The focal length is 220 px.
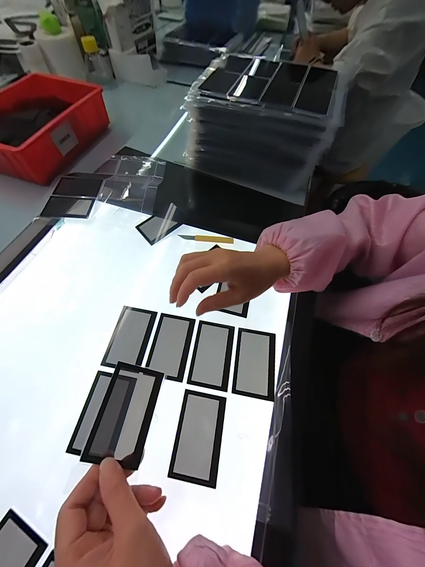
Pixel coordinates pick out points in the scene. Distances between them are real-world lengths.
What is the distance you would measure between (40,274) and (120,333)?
17.4 cm

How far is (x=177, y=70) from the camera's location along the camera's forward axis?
705 mm

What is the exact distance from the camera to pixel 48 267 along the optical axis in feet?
1.113

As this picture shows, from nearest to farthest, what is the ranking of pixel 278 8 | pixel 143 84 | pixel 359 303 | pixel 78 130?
pixel 359 303, pixel 78 130, pixel 143 84, pixel 278 8

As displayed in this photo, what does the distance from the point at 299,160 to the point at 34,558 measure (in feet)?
2.024

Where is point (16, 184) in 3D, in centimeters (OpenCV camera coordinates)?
(-49.1, -24.9, 51.0)

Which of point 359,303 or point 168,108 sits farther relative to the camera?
point 168,108

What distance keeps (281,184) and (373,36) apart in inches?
26.34

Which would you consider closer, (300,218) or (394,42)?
(300,218)

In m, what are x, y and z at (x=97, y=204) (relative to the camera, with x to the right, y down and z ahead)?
(-0.223, -0.152, 0.401)

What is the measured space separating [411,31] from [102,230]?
3.792 feet

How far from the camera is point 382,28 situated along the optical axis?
2.208 feet

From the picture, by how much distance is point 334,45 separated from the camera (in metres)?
1.038

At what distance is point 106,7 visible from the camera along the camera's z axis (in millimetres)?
567

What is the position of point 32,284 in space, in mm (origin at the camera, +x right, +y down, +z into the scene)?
(-283, 1, 324)

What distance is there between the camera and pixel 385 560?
196 mm

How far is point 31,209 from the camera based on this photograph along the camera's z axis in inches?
19.84

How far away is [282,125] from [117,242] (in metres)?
0.345

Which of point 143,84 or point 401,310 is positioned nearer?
point 401,310

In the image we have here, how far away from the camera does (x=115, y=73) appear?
69.2cm

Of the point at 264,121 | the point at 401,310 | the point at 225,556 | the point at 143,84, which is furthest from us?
the point at 143,84

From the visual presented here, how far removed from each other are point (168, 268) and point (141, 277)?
51mm

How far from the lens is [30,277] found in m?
0.328
